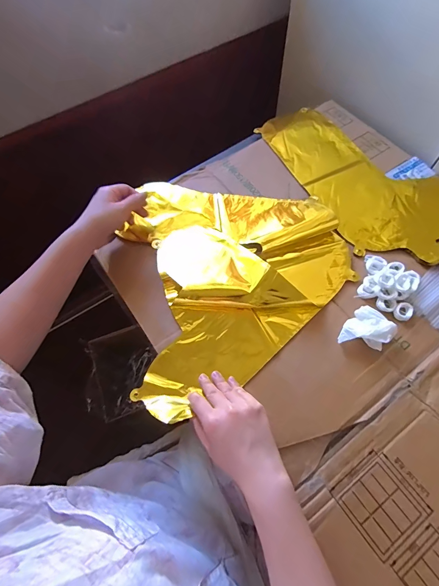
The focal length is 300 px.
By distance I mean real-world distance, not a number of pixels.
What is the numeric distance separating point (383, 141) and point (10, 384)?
2.375ft

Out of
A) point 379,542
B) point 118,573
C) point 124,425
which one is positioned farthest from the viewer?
point 124,425

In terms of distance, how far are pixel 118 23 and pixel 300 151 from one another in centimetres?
53.9

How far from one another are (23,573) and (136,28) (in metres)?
0.974

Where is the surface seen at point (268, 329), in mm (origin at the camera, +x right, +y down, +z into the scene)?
(70, 52, 431)

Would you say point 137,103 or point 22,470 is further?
point 137,103

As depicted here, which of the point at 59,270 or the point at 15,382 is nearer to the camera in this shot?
the point at 15,382

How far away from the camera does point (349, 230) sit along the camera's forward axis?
49.2 centimetres

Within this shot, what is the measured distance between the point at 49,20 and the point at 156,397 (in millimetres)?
808

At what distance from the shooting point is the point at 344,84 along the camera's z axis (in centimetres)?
70.6

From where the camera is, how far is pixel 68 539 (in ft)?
0.809

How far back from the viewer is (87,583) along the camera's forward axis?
21.5 cm

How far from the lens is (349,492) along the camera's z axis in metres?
0.356

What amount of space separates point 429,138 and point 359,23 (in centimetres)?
27.8

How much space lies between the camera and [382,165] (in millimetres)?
558

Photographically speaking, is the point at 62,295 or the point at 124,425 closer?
the point at 62,295

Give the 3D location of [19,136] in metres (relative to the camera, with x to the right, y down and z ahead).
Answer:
(-0.456, -0.357, 0.691)

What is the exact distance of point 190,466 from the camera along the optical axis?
0.501 m

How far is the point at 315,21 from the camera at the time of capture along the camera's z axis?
665mm

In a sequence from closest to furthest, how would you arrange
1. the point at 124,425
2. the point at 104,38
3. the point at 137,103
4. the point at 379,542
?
1. the point at 379,542
2. the point at 104,38
3. the point at 137,103
4. the point at 124,425

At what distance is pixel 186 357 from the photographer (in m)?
0.425

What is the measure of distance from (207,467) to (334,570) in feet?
0.722

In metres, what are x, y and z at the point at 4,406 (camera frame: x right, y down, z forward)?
(-0.222, 0.116, 0.312)
